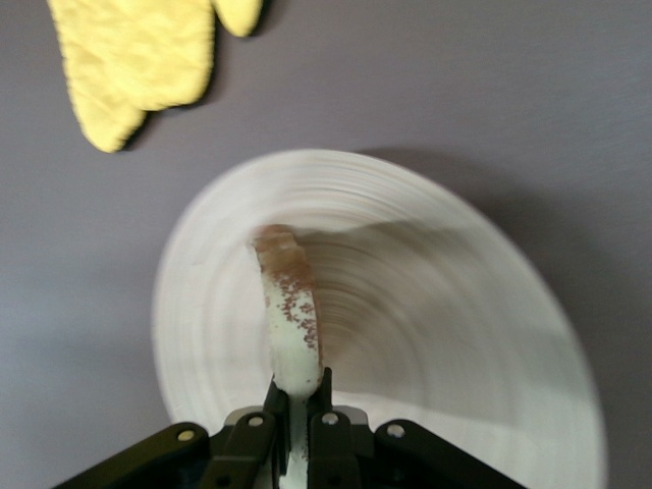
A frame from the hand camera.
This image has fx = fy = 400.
Distance from camera to the spot at (x=141, y=249) minus distance to the spot at (x=517, y=264): what is it (millimetres)? Just the number. -> 204
Depth of the spot at (x=621, y=52) from the viewer (millimetres)? Just the number. -> 182
What is the distance between the camera and the spot at (x=276, y=39) (millimetres)? Just the number. -> 272
For this image, determine the depth of the spot at (x=335, y=16). (Unit: millimetres) Just the number. -> 248
